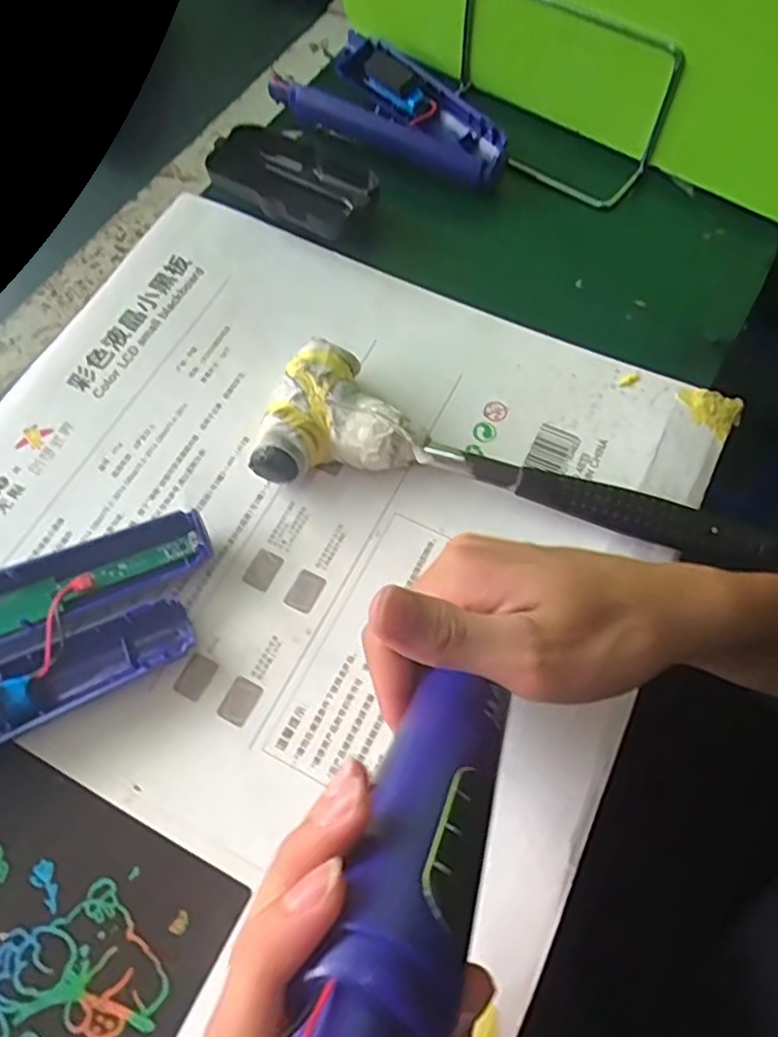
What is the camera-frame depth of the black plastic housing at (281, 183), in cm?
42.7
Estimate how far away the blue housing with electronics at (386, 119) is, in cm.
45.2
